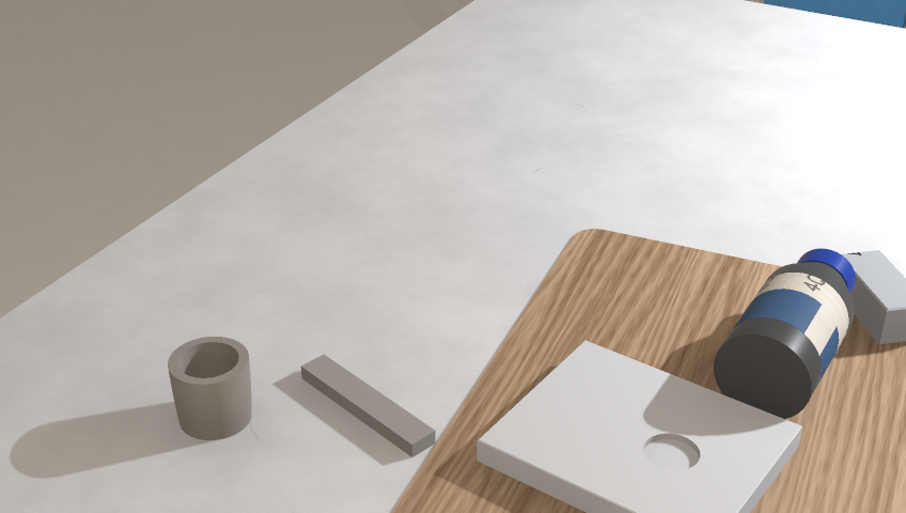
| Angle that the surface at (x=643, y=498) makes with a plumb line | 90 degrees |
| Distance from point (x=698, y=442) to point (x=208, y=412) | 8 inches |
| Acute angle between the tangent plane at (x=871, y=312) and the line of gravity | 0 degrees |
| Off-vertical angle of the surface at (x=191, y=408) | 3 degrees |
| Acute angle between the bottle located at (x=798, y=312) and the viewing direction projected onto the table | 30 degrees |
